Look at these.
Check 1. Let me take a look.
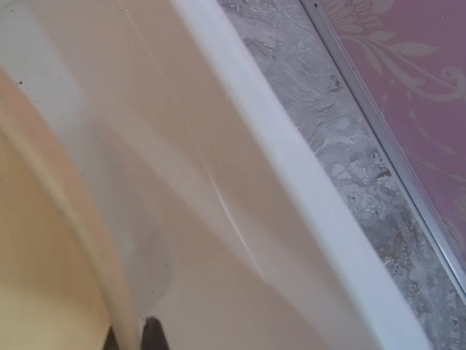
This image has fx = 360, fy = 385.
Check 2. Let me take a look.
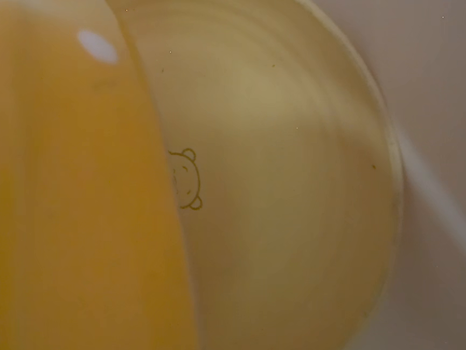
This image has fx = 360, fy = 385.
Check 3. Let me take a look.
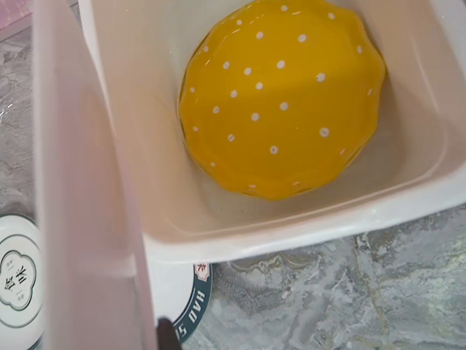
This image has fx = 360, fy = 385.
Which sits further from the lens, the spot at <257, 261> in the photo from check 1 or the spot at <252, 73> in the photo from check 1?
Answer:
spot at <257, 261> in the photo from check 1
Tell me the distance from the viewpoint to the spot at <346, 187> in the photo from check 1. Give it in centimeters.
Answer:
33.9
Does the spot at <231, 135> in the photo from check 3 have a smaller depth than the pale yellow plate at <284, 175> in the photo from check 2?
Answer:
no
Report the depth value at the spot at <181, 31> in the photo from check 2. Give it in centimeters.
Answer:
15.7
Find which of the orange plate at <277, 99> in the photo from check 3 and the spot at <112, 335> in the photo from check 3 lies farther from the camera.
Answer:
orange plate at <277, 99> in the photo from check 3
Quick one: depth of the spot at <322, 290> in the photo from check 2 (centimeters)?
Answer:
16.7
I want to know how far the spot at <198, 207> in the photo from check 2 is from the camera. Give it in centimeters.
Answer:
17.1
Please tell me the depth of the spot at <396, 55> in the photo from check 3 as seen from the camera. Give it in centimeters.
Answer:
31.5
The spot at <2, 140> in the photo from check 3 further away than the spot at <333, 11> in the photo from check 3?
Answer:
yes
